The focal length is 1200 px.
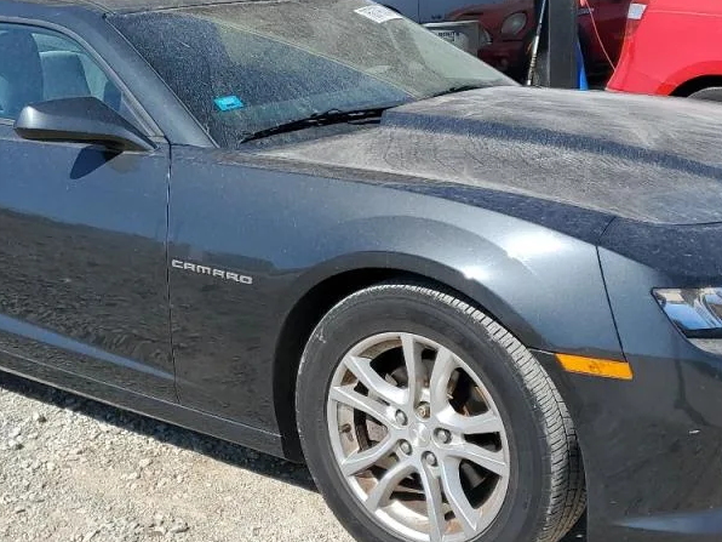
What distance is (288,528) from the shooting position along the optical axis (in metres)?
3.26

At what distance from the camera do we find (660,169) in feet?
10.1

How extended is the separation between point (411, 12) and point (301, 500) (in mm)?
9969

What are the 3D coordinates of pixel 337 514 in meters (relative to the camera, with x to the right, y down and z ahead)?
(-0.06, 0.62, 3.07)

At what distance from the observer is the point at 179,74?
347cm

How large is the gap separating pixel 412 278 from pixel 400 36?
66.5 inches

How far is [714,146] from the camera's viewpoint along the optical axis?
10.9 ft

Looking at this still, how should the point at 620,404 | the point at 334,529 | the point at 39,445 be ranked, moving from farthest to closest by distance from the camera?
the point at 39,445 > the point at 334,529 > the point at 620,404

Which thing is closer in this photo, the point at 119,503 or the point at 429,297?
the point at 429,297

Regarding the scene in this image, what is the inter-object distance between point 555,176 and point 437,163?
0.31 meters

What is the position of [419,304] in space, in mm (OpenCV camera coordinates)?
(135, 78, 2789)

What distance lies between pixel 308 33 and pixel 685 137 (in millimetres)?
1282

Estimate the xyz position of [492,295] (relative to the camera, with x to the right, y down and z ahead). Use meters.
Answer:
(0.29, 0.05, 2.67)

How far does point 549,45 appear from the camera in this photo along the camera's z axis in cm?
949

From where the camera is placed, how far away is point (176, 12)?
3792 mm

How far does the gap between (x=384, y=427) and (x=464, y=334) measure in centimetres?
39

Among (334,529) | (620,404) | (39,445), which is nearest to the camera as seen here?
(620,404)

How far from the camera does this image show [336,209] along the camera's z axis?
9.70ft

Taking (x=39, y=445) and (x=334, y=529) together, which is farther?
(x=39, y=445)

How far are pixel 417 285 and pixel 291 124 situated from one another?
838mm

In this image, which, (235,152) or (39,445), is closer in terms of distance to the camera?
(235,152)

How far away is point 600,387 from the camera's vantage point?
2.60 m

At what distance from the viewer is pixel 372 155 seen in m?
3.18
